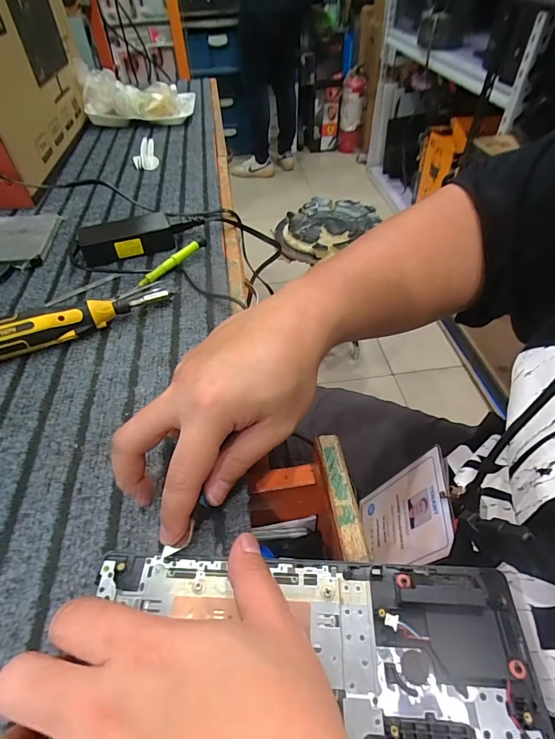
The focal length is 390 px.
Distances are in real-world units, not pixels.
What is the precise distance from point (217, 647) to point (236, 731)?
2.9 centimetres

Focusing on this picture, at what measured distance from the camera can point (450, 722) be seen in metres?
0.19

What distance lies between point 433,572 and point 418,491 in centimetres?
12.5

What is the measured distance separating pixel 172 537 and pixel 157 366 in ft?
0.54

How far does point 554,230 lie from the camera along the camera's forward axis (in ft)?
0.89

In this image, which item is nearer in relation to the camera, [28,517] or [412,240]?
[28,517]

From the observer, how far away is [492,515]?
290mm

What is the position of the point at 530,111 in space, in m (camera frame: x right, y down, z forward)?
(0.726, -0.741, 1.109)

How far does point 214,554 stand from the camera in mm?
246

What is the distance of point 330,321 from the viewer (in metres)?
0.26

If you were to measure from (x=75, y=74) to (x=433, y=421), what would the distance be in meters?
1.01

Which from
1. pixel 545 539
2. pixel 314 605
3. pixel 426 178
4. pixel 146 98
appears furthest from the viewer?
pixel 426 178

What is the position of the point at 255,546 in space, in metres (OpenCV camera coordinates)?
(-0.014, 0.107, 0.234)

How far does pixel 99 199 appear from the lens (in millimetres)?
601

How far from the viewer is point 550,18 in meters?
1.06

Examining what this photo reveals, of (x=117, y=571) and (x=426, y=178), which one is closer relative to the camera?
(x=117, y=571)

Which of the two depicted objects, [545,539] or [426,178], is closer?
[545,539]

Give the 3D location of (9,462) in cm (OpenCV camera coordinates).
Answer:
(-20.6, 7.1, 29.6)

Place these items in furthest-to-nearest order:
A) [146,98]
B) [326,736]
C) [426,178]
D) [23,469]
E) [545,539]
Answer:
[426,178] → [146,98] → [23,469] → [545,539] → [326,736]

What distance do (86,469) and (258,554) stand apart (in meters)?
0.15

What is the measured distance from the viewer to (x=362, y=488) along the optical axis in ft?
1.45

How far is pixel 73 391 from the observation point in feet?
1.12

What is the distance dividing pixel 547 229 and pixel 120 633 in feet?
1.16
